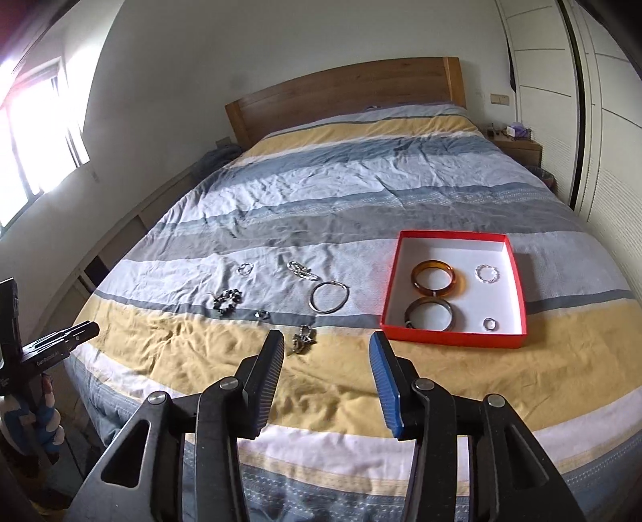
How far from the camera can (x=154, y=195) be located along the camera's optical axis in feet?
4.963

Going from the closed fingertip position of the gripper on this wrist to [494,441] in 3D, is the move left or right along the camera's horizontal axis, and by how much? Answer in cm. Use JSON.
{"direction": "right", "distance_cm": 4.6}

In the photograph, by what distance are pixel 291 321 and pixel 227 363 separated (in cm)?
13.0

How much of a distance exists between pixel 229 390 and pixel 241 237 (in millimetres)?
654

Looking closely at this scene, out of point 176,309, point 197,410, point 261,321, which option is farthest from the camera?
point 176,309

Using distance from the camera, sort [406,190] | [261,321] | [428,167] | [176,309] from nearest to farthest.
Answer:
1. [261,321]
2. [176,309]
3. [406,190]
4. [428,167]

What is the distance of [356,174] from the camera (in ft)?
2.717

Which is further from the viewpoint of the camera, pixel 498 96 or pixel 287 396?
pixel 498 96

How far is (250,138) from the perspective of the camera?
1.804 meters

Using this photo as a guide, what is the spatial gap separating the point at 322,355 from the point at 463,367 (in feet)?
0.640

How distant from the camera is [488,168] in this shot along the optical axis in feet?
2.172

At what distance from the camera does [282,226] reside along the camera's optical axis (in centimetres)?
64.9

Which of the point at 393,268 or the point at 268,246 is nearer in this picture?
the point at 393,268

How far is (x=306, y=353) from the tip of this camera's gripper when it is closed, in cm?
23.8

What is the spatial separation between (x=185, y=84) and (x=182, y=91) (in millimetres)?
86

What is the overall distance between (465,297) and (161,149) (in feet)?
7.122

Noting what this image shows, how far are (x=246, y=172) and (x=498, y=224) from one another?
125.7 centimetres

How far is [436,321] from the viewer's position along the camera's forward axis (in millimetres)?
332

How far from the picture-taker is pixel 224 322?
43.5 cm

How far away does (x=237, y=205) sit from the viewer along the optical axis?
2.868 ft

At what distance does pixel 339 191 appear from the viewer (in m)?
0.752

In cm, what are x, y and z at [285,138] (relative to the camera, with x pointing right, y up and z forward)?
(-26.9, 87.7, 142.2)

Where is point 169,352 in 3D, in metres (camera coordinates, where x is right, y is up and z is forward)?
(-0.314, -0.157, 0.402)

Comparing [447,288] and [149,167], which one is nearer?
[447,288]

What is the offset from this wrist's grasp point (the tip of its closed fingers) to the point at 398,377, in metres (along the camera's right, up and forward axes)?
(0.024, -0.001, -0.049)

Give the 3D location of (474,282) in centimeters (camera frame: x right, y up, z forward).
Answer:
(24.2, -1.5, 35.5)

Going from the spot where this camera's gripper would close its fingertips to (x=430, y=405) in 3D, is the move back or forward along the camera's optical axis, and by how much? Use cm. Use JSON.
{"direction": "back", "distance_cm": 6.5}
